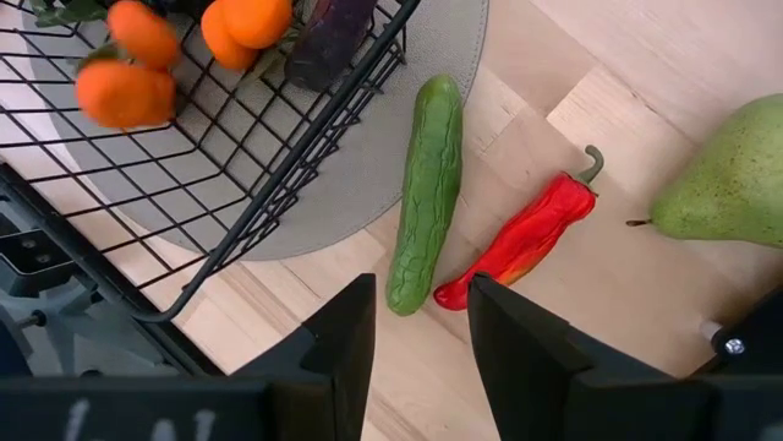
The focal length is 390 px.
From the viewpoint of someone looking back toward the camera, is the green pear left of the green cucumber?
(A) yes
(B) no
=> A
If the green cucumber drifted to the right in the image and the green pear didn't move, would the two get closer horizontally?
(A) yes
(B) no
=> A
